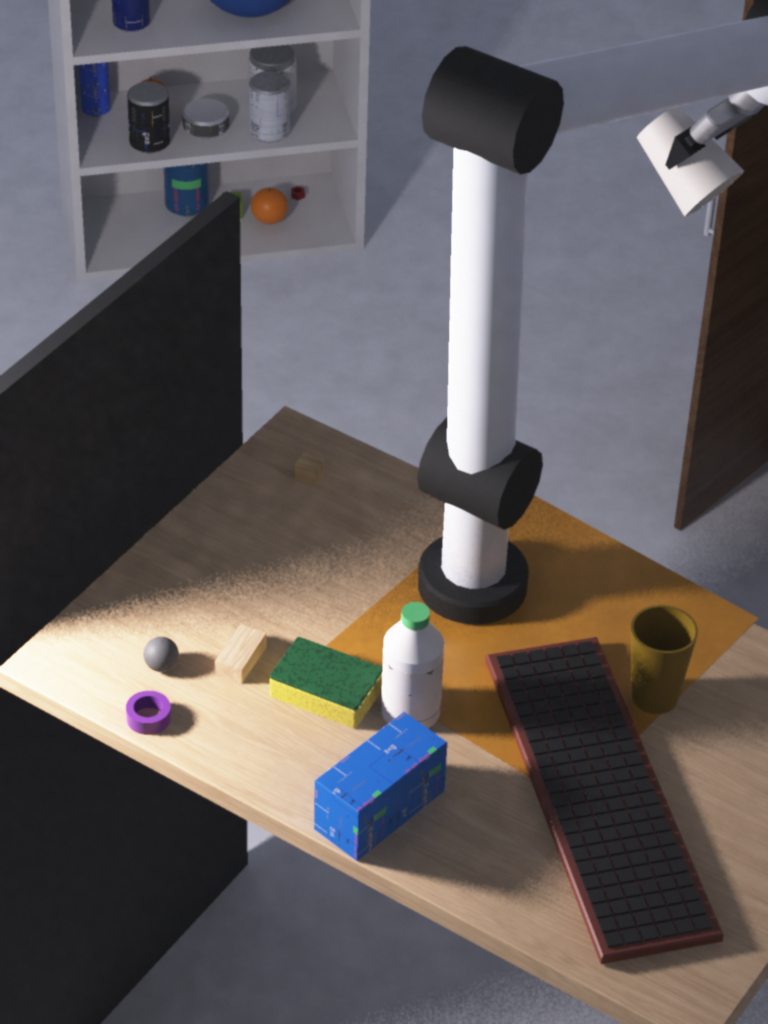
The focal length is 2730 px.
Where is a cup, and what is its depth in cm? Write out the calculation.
Location: (660, 656)
Edge pixels: (664, 605), (664, 712)
Size in pixels = 712 - 605 = 107 px
Actual size ≈ 12.0 cm
Depth = focal length · actual size / size in pixels = 2730 · 12.0 / 107 = 306.2 cm
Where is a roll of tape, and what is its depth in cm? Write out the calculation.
Location: (148, 722)
Edge pixels: (126, 712), (170, 712)
Size in pixels = 170 - 126 = 44 px
Actual size ≈ 4.8 cm
Depth = focal length · actual size / size in pixels = 2730 · 4.8 / 44 = 297.8 cm
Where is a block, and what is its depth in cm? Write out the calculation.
Location: (240, 654)
Edge pixels: (226, 644), (254, 663)
Size in pixels = √((254 - 226)² + (663 - 644)²) = 34 px
Actual size ≈ 3.8 cm
Depth = focal length · actual size / size in pixels = 2730 · 3.8 / 34 = 305.1 cm
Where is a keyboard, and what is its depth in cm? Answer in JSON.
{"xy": [602, 802], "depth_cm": 289.1}
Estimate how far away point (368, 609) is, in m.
3.12
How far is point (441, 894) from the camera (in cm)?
281.6
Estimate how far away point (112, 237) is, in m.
5.13
